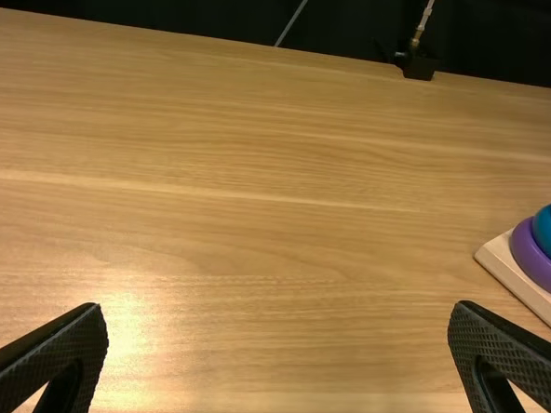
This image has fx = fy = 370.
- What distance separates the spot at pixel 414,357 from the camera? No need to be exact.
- Around 0.23 meters.
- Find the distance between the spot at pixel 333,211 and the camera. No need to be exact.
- Maybe 0.32 meters.
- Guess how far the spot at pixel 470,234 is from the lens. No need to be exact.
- That's 0.32 meters.
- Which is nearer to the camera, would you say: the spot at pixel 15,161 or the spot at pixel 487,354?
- Closer: the spot at pixel 487,354
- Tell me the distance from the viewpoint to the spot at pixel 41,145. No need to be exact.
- Roughly 0.32 meters from the viewpoint.
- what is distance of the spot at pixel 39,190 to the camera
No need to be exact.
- I'd say 0.28 meters.
